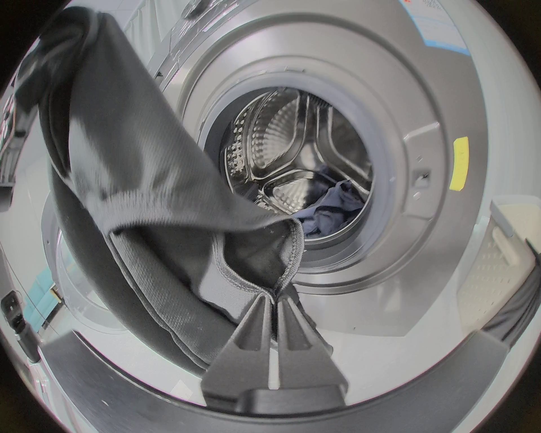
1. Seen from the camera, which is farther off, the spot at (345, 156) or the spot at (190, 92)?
the spot at (345, 156)
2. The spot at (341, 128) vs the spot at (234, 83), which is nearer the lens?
the spot at (234, 83)
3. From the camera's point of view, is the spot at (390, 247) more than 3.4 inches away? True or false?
true
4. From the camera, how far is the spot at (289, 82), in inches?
4.9 inches
